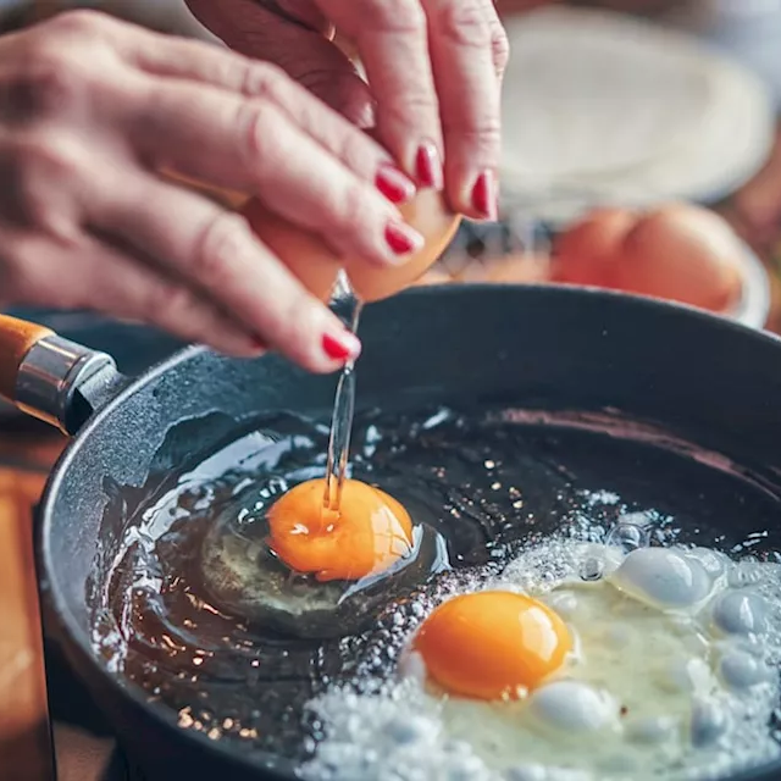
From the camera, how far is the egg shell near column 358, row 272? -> Close to 62.8 cm.
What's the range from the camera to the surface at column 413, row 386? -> About 76.4 cm from the camera.
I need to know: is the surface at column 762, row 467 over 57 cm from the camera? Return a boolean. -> true
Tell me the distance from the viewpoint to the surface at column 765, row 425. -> Close to 72.1 cm.
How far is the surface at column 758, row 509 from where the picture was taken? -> 71.9 cm, roughly.
